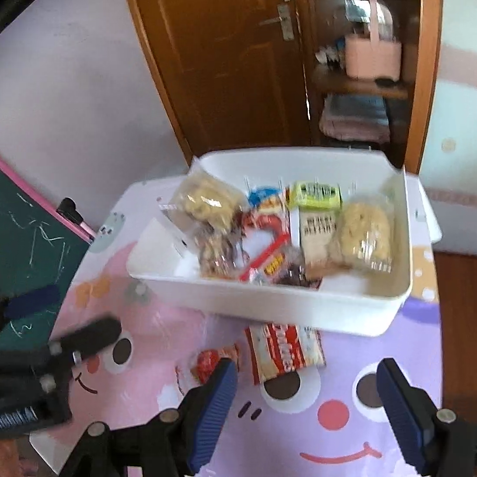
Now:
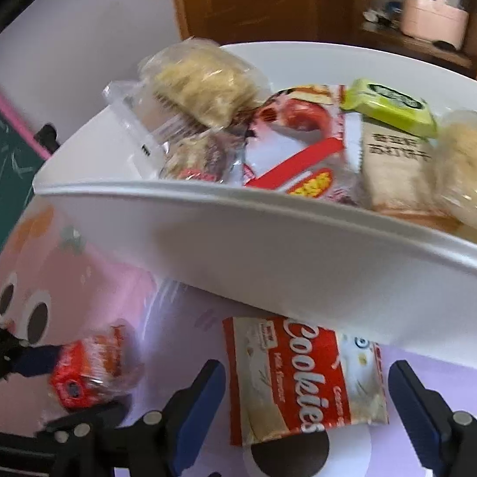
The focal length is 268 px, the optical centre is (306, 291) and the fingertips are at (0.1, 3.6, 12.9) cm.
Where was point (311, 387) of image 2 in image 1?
[286, 350]
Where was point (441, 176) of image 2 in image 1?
[338, 243]
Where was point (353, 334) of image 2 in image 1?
[302, 325]
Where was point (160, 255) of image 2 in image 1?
[211, 303]
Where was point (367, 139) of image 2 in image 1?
[303, 224]
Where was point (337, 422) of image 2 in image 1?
[299, 364]
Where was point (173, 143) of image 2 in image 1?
[201, 239]
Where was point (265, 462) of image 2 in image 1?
[271, 391]
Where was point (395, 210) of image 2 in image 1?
[315, 266]
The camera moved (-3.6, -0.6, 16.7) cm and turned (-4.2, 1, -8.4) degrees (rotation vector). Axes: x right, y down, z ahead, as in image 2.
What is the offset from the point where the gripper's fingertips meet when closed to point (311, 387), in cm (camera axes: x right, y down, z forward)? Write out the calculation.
Same point in image 1: (286, 350)
Lens distortion: small
With the camera's turn undone = (286, 350) rotated by (4.2, -1, 8.4) degrees = (275, 326)
Disparity in y = 326 - 387 = -61 px
Pixels from centre = 326 - 291 = 35 px
Depth = (focal length × move down - pixels from centre × move ahead) / disparity = (268 × (-0.6) - 35 × 16.7) / (-61) = (-160.8 - 584.5) / (-61) = -745.3 / (-61) = 12.2 cm
Right of the camera = (x - centre x) × depth / focal length = (311 - 306) × 12.2 / 268 = 0.2 cm
Down from the camera = (y - centre y) × depth / focal length = (387 - 291) × 12.2 / 268 = 4.4 cm
Offset = (right, down, depth) - fingertips = (0.2, 4.4, 12.2) - (0.1, 3.6, 12.9) = (0.1, 0.8, -0.7) cm
Between the fingers? yes
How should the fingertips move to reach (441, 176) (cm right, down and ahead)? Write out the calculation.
Same point in image 1: (338, 243)
Lens distortion: too large to triangulate
Depth ≈ 12.8 cm
Right of the camera ≈ 7.6 cm
Down from the camera ≈ -6.5 cm
Offset = (right, down, depth) - fingertips = (7.6, -6.5, 12.8) - (0.1, 3.6, 12.9) = (7.5, -10.1, -0.1) cm
Between the fingers? no
